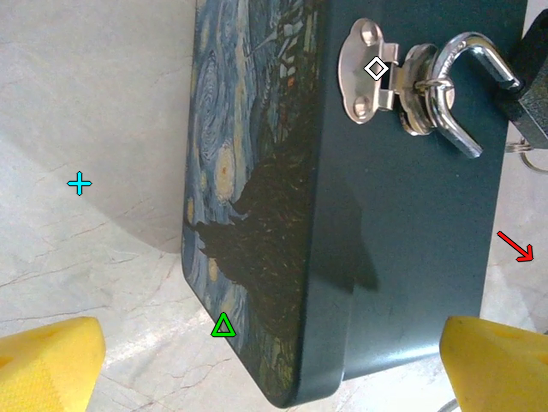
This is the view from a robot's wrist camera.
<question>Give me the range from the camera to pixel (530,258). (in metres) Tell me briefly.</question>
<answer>Depth: 0.342 meters.</answer>
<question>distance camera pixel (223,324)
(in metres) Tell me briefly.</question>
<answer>Approximately 0.126 meters.</answer>
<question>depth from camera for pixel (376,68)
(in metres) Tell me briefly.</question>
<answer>The camera is 0.079 meters from pixel (376,68).</answer>
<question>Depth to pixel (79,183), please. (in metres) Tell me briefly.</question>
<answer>Roughly 0.169 meters.</answer>
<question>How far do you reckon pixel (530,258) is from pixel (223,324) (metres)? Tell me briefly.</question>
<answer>0.358 meters or so.</answer>
